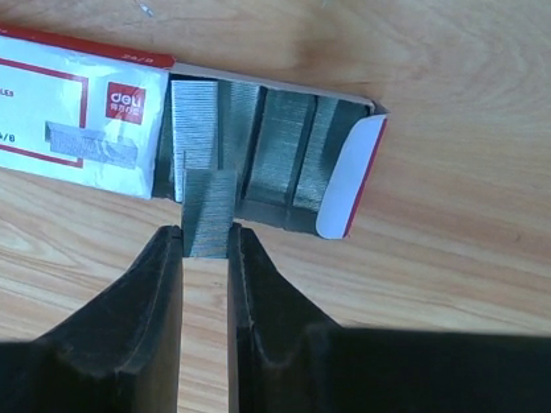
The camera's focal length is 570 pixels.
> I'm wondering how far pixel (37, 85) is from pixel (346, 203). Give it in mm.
That's roughly 87 millimeters.
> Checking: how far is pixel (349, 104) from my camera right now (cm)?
About 14.2 centimeters from the camera.
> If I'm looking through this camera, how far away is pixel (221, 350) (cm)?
About 19.9 centimeters from the camera.
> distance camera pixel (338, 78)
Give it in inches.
About 5.8 inches.
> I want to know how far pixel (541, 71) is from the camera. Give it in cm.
About 14.5 centimeters from the camera.
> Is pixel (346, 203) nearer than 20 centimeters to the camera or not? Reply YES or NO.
YES
